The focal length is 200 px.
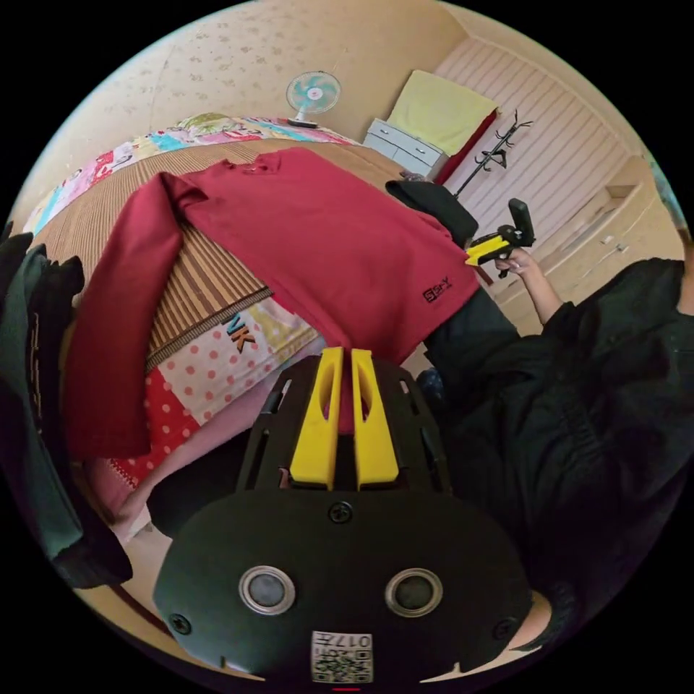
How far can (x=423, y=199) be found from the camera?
3.219ft

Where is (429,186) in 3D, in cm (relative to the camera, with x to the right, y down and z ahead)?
(53.5, -115.6, 106.9)

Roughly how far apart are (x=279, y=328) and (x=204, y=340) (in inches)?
6.45

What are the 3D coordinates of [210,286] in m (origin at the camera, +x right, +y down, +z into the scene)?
(-0.316, -0.152, 0.378)

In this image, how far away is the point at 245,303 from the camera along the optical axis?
406 mm

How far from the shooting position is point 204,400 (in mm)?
323

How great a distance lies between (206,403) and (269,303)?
25.1cm

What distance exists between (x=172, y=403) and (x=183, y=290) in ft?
0.800

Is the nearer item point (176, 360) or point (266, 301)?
point (176, 360)

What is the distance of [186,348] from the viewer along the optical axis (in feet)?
1.053

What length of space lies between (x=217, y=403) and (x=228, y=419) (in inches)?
1.79

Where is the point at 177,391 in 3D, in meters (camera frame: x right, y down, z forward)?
(-0.321, 0.068, 0.293)

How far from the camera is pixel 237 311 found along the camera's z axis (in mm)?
394

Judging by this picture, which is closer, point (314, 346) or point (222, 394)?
point (222, 394)

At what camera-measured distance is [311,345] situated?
477 mm

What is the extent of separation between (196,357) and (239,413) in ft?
0.474

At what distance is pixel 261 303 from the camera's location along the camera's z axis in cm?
42.7

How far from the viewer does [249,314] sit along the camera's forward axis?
1.333 ft

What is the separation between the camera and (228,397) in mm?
356

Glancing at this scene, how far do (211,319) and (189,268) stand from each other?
0.166 metres
